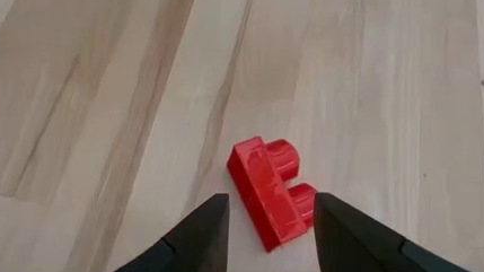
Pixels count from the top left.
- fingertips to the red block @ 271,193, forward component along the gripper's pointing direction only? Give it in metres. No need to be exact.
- ~0.09 m
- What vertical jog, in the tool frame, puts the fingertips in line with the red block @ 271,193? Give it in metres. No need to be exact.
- down 0.04 m
